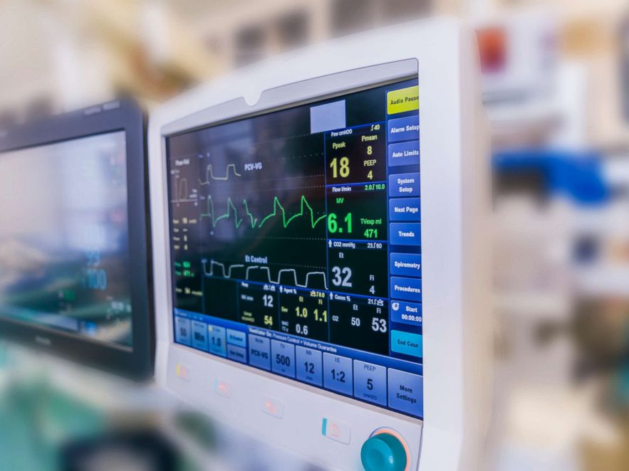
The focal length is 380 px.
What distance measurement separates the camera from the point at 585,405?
0.66 meters

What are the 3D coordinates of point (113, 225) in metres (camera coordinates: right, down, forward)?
(-0.27, -0.01, 0.50)

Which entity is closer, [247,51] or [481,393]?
[481,393]

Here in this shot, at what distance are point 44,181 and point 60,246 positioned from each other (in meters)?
0.11

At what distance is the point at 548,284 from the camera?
732 millimetres

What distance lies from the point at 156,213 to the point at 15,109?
610 millimetres

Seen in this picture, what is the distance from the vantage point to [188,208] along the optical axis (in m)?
0.47

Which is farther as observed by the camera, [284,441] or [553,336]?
[553,336]

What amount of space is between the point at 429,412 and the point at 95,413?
56 centimetres

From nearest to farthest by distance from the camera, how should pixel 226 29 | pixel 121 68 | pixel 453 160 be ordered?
pixel 453 160 < pixel 121 68 < pixel 226 29

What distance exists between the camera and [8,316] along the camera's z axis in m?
0.64

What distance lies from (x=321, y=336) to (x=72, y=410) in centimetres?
53

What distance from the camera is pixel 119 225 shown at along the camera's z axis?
1.63 feet

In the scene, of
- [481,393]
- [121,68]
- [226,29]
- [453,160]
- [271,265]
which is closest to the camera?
[453,160]

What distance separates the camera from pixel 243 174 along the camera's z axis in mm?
409

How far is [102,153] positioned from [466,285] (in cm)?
48

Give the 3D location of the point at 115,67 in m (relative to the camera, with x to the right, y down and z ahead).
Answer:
(-0.37, -0.31, 0.70)

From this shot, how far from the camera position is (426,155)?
0.91 feet

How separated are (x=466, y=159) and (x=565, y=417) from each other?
0.59 meters

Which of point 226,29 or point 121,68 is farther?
point 226,29

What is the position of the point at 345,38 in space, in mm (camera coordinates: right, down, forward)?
(27, -175, 336)

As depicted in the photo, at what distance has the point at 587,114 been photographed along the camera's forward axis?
756 millimetres

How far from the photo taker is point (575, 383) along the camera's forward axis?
2.30 feet
